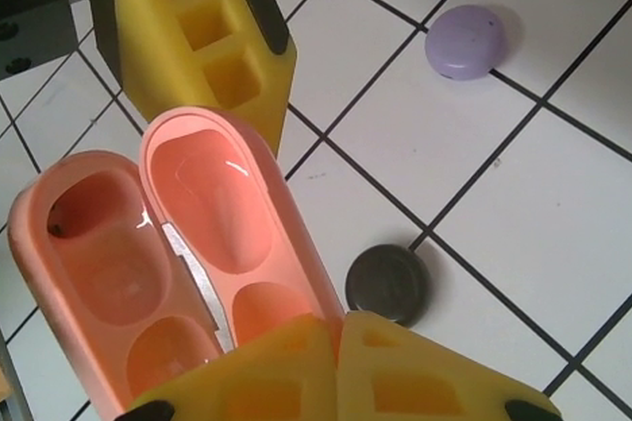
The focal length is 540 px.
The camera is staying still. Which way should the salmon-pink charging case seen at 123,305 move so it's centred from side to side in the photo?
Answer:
right
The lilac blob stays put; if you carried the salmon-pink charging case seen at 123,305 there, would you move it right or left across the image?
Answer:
right
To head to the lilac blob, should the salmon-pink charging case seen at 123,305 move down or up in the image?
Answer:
up
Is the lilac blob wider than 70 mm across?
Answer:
No.
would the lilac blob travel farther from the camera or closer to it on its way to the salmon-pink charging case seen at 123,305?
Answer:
closer
